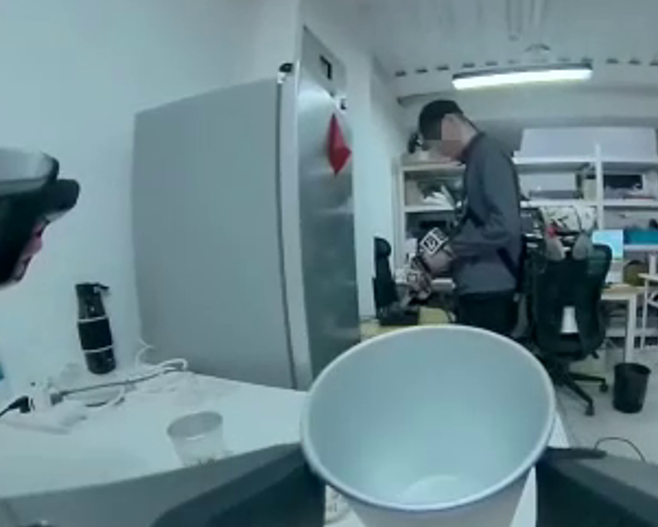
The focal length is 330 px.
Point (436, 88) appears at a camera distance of 3.27 metres.
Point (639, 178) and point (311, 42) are 3.52 metres apart.
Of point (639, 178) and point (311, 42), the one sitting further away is point (639, 178).
